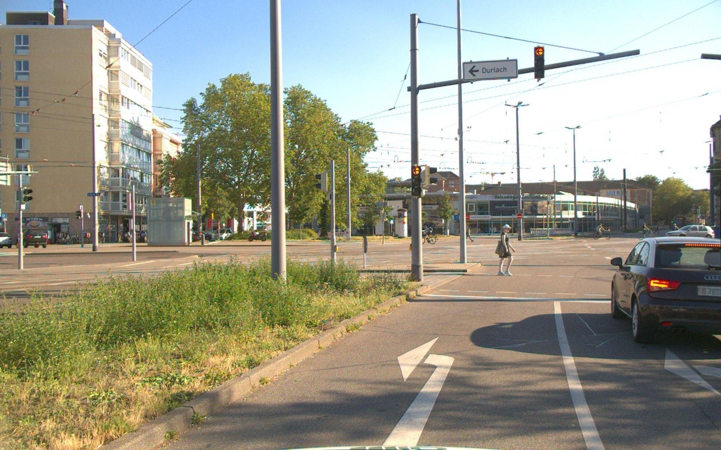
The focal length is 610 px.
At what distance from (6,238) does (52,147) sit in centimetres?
1361

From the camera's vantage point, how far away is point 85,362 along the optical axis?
6.26m

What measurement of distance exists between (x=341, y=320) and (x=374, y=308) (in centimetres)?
151

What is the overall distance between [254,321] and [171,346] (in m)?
1.06

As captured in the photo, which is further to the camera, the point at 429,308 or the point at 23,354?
the point at 429,308

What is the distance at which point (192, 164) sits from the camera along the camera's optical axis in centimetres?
7474

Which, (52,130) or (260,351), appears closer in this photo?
(260,351)

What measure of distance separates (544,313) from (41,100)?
6923cm

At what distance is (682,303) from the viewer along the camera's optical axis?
7703 mm

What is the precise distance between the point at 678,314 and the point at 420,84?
10962 millimetres

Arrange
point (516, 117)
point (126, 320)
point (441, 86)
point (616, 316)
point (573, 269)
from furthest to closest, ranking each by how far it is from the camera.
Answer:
point (516, 117) → point (573, 269) → point (441, 86) → point (616, 316) → point (126, 320)

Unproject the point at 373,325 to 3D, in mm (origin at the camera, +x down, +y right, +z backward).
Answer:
(1529, 110, -9299)

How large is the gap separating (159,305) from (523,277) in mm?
13276

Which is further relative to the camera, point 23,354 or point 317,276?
point 317,276

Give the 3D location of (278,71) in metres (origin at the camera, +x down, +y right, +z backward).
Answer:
(-2.72, -1.68, -11.57)

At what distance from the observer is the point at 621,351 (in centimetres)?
766

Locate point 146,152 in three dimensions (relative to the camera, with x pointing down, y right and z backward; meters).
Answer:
(-8.61, -29.04, -79.94)

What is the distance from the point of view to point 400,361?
683cm

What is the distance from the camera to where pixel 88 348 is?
21.2ft

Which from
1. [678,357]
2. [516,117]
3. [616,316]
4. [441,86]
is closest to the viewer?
[678,357]

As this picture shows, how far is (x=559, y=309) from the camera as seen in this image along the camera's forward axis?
452 inches

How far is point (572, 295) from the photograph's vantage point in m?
13.9

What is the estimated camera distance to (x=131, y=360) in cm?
573
